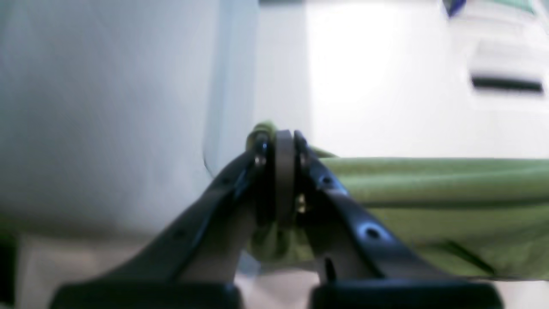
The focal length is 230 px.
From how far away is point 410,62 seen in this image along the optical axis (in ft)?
1.554

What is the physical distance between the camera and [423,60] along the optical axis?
47.5 cm

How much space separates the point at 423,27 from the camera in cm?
50.4

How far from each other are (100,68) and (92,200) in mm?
269

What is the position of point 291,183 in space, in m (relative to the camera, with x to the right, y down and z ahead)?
(0.005, 0.011, 0.097)

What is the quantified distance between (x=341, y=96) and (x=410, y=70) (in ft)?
0.518

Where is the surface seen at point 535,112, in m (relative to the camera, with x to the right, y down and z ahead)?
(0.484, -0.084, 0.430)

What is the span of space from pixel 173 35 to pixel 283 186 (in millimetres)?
531

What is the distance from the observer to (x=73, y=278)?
1.147 feet

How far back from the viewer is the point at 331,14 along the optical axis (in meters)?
0.520

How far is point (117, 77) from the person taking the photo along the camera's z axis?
461 millimetres

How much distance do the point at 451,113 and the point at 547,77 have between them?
0.764 feet

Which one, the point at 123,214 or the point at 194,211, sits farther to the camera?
the point at 123,214

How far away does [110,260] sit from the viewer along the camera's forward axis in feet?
1.174

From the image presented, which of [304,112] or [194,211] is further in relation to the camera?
[304,112]

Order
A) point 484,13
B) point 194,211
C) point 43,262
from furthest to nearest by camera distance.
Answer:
point 484,13 > point 43,262 > point 194,211

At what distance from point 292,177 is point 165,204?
35.0 cm

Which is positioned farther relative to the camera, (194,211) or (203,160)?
(203,160)

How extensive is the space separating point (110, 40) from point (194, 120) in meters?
0.276

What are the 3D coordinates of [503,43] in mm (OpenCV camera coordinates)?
(477, -242, 486)

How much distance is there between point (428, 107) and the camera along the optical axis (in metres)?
0.438

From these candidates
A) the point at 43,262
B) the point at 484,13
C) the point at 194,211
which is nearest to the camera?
the point at 194,211

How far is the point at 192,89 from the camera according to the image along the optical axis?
45.5 centimetres
